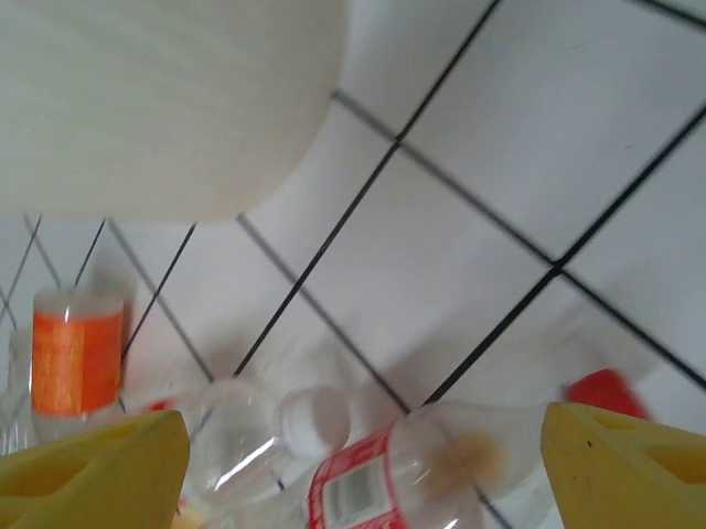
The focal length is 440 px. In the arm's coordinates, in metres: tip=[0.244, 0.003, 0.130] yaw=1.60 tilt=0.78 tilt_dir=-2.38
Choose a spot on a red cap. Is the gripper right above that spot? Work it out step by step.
Red cap: at (607, 390)
Where the gripper would land: (510, 363)
Error right in the picture ≈ 0.039 m
Error up in the picture ≈ -0.003 m
Picture right, in the arm's axes = (cos(yaw), sin(yaw)) = (cos(1.60), sin(1.60)) = (-0.029, 1.000)
Picture up, in the arm's axes = (-sin(yaw), cos(yaw)) = (-1.000, -0.029)
Move = error right × picture right + error up × picture up = 0.039 × (-0.029, 1.000) + (-0.003) × (-1.000, -0.029) = (0.002, 0.039) m
New position = tip + move = (0.244, 0.003) + (0.002, 0.039) = (0.246, 0.042) m
Length of the move = √(0.002² + 0.039²) = 0.039 m
Lined up (within 0.02 m)? 0.039 ≥ 0.02, so no
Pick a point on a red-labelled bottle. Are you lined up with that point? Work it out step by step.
Red-labelled bottle: at (375, 479)
Where the gripper would land: (510, 363)
Error right in the picture ≈ -0.037 m
Error up in the picture ≈ -0.039 m
Picture right, in the arm's axes = (cos(yaw), sin(yaw)) = (cos(1.60), sin(1.60)) = (-0.029, 1.000)
Picture up, in the arm's axes = (-sin(yaw), cos(yaw)) = (-1.000, -0.029)
Move = error right × picture right + error up × picture up = -0.037 × (-0.029, 1.000) + (-0.039) × (-1.000, -0.029) = (0.040, -0.036) m
New position = tip + move = (0.244, 0.003) + (0.040, -0.036) = (0.284, -0.033) m
Length of the move = √(0.040² + (-0.036)²) = 0.054 m
Lined up (within 0.02 m)? 0.054 ≥ 0.02, so no
